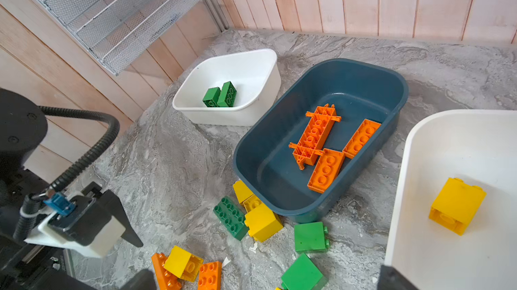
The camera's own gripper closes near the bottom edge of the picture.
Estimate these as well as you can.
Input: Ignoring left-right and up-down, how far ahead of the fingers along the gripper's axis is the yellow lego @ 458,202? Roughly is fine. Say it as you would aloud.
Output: Twelve centimetres
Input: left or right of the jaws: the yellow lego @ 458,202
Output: Right
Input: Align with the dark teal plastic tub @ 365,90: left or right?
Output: Right
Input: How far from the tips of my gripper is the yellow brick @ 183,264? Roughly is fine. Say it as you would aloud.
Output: Twenty-seven centimetres
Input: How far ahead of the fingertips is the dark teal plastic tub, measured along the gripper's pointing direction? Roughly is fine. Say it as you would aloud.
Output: Thirty centimetres
